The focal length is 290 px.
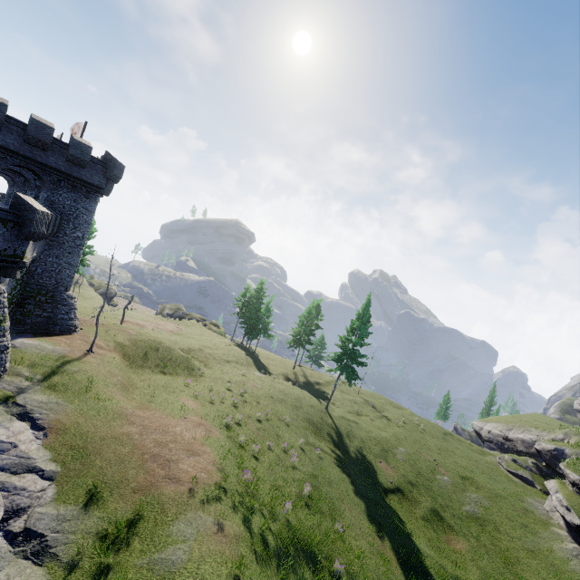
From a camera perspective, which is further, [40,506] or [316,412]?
[316,412]

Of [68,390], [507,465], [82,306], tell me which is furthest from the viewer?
[82,306]

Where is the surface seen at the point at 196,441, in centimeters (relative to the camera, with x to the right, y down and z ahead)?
(-553, 896, 1711)

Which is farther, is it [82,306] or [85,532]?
[82,306]

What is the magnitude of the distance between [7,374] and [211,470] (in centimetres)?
1299

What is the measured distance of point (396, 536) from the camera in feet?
67.6

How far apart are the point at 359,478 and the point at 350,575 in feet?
36.0

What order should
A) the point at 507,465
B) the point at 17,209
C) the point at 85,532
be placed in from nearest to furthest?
the point at 85,532
the point at 17,209
the point at 507,465

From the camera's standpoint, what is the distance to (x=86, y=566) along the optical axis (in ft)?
31.9

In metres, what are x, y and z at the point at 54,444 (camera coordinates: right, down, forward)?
(-11.13, 7.31, 13.72)

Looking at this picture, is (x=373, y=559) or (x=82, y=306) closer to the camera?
(x=373, y=559)

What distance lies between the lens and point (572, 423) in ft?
254

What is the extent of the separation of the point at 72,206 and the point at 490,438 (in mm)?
64137

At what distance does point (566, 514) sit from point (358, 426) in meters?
19.5

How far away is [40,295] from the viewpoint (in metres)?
23.8

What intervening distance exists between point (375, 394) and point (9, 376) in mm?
52007

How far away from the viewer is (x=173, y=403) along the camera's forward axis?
70.2 ft

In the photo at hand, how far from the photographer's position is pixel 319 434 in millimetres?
30453

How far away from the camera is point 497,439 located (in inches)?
1813

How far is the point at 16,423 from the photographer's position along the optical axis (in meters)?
13.9

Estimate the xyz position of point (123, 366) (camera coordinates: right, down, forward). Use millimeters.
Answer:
(-13601, 6263, 23719)

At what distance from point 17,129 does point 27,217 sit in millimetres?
10447

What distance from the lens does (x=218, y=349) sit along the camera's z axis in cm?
4181
